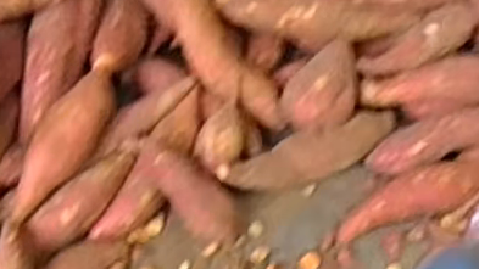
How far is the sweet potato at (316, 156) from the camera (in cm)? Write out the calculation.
Edges: (219, 177), (394, 123)
Physical span ≈ 14.7 cm
Apparent span = √((394 − 219)² + (177 − 123)²) = 183 px
Focal length ≈ 750 px
Distance from the camera = focal length × physical span / apparent span = 750 × 14.7 / 183 = 60.2 cm
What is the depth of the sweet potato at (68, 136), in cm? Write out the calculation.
Edges: (111, 76), (10, 218)
Physical span ≈ 13.6 cm
Apparent span = √((111 − 10)² + (218 − 76)²) = 174 px
Distance from the camera = focal length × physical span / apparent span = 750 × 13.6 / 174 = 58.6 cm
